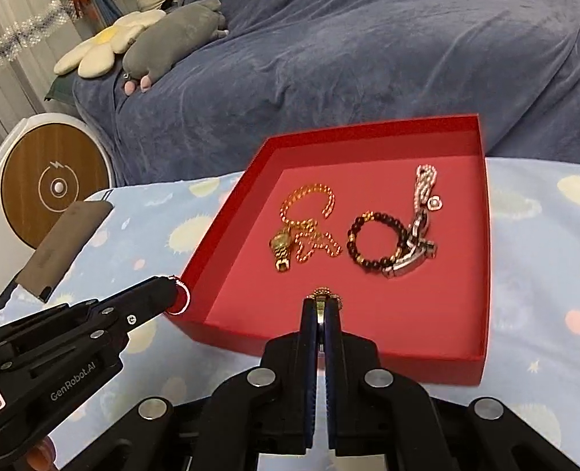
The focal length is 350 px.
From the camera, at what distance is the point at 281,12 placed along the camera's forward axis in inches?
40.55

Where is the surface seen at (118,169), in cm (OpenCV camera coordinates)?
(-66.6, -24.3, 122.7)

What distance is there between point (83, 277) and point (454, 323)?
1.555 feet

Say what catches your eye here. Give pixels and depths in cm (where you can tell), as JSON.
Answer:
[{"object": "silver ring", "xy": [182, 295]}, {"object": "brown flat case", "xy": [60, 249], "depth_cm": 50.8}, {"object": "dark bead bracelet", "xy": [372, 240]}, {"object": "gold ring", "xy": [323, 295]}, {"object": "red open box", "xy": [486, 269]}, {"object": "pinkish silver chain", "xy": [423, 189]}]

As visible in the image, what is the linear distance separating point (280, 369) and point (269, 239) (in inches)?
10.67

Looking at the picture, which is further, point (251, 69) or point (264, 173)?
point (251, 69)

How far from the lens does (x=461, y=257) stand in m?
0.256

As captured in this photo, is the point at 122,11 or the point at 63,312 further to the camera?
the point at 122,11

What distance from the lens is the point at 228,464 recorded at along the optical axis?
0.181 ft

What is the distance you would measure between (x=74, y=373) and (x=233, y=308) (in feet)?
0.684

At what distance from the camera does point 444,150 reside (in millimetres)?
330

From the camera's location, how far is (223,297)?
32.8 centimetres

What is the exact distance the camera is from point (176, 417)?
0.073 metres

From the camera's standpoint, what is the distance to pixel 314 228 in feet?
1.131

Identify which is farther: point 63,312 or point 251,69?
point 251,69

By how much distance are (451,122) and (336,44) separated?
0.530m

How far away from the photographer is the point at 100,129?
114.4 cm

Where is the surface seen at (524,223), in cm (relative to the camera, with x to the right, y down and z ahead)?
(19.7, -0.8, 25.0)
